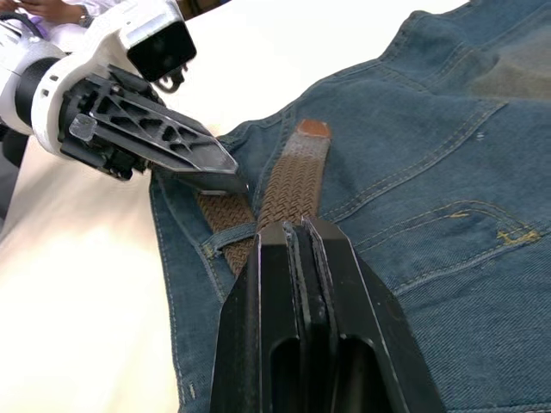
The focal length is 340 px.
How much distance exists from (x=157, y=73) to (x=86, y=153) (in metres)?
0.07

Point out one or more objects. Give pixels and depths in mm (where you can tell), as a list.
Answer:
- braided belt (293, 185)
- denim shorts (430, 171): 246 mm

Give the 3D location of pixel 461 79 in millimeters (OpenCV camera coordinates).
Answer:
(176, -116, 317)

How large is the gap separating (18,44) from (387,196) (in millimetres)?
260

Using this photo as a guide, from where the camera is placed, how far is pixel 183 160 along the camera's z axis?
0.19 meters

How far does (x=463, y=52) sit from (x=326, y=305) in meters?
0.37

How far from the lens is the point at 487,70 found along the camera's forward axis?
0.32 meters

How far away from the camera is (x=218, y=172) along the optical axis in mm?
188

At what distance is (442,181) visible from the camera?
0.24 meters

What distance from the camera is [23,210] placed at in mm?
402

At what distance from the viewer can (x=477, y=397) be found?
15.6cm

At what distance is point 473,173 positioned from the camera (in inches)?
9.23

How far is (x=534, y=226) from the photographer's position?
0.650ft

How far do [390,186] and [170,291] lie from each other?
173 mm

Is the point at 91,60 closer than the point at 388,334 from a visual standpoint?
No

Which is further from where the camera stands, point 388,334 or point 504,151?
point 504,151

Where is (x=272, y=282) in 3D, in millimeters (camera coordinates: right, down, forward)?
(0, 15, 64)

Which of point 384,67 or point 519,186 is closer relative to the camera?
point 519,186
